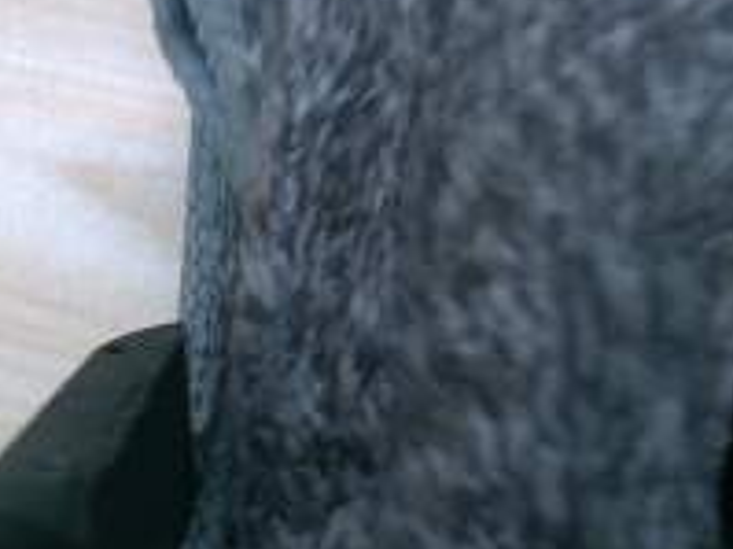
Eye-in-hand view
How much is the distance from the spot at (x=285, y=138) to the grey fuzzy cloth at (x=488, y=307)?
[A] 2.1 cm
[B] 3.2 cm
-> [B]
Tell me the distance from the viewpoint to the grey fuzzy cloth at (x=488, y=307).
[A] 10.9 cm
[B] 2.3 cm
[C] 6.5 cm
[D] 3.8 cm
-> [C]
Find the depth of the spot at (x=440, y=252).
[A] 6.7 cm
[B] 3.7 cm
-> [A]
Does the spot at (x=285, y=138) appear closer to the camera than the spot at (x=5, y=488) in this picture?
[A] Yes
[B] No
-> [B]
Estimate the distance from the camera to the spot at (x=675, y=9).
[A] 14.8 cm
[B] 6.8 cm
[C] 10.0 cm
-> [B]
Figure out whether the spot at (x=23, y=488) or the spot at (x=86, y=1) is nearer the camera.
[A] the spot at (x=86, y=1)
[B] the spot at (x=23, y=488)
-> [B]
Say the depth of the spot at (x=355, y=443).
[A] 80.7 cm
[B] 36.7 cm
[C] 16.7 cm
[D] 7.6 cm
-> [D]
